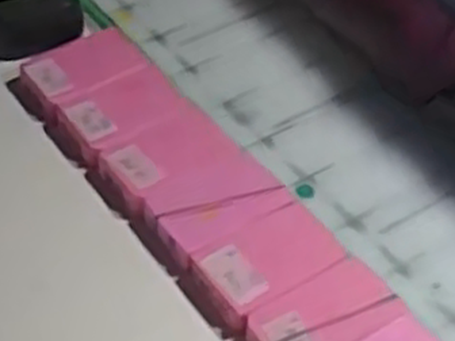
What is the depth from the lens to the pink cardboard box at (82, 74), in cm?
55.0
